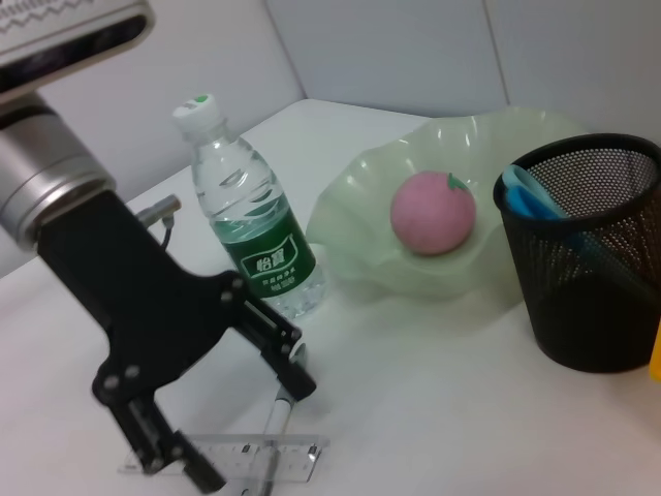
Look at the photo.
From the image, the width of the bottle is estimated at 2.3 inches.
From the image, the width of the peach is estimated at 2.5 inches.
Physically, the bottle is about 7.0 inches in length.
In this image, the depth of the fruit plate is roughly 20.4 inches.
